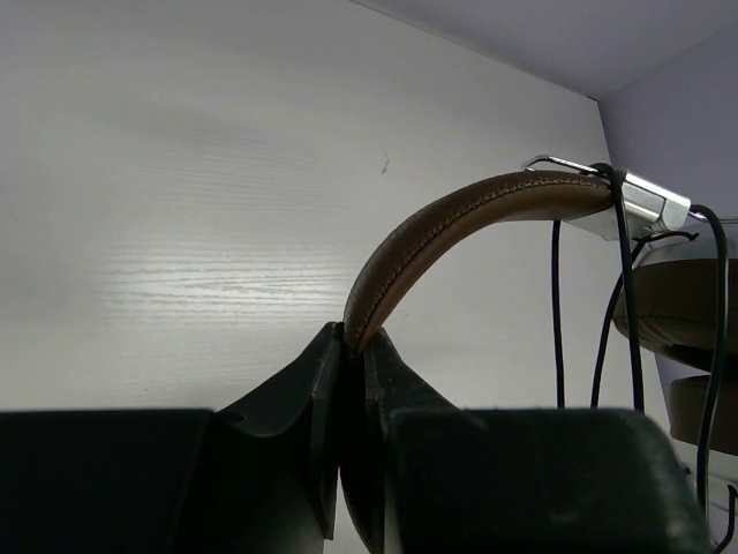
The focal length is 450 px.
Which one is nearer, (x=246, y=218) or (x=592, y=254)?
(x=246, y=218)

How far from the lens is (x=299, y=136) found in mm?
402

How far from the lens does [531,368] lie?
50.0cm

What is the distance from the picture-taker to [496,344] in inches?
18.83

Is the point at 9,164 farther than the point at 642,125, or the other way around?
the point at 642,125

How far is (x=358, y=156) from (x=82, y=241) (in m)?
0.245

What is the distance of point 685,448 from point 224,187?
0.328 m

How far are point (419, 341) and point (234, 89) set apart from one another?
0.897ft

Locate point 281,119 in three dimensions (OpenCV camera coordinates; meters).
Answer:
(-0.080, -0.144, 0.396)

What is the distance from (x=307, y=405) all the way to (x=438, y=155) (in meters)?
0.454

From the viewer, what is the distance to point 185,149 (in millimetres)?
343

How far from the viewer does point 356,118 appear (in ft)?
1.457

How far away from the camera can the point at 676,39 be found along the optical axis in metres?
0.621

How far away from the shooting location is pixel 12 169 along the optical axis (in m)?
0.279

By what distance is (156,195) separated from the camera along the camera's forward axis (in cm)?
32.3

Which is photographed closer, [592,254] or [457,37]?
[457,37]

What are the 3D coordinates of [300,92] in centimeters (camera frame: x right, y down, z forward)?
(-6.6, -17.5, 41.4)
